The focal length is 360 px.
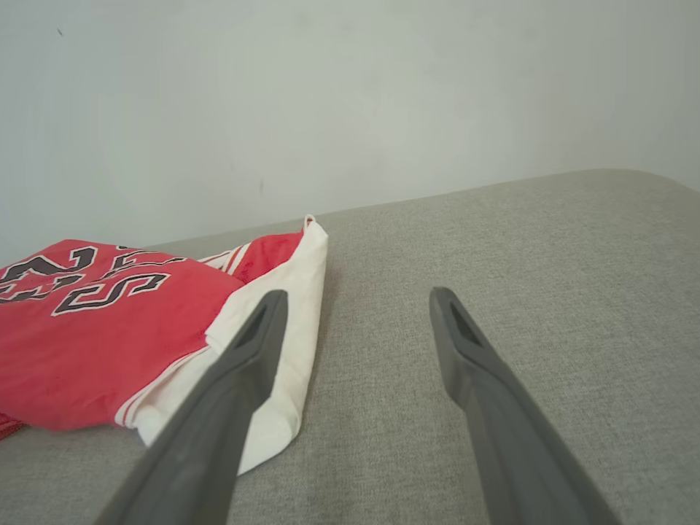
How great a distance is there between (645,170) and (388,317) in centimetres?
56.6

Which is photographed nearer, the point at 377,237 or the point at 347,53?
the point at 377,237

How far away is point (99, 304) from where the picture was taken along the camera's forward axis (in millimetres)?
236

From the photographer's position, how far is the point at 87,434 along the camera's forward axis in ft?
0.61

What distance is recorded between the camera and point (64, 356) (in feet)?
0.67

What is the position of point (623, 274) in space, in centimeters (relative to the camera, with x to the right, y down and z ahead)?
(17.6, 0.7, 21.6)

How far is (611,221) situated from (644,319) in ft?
0.40

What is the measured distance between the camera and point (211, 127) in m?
0.54

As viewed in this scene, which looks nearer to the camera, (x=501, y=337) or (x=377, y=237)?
(x=501, y=337)

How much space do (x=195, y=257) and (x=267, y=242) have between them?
0.11 m

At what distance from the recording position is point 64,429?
18.1 cm

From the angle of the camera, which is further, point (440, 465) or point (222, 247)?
point (222, 247)

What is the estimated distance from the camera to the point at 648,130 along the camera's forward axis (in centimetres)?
50.7

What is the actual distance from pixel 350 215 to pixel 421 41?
273 millimetres

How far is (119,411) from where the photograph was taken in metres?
0.17

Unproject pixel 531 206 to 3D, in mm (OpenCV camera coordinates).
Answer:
(166, -52, 321)

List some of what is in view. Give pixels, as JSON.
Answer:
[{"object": "sleeve", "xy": [296, 302]}]

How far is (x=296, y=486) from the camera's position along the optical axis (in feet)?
0.47
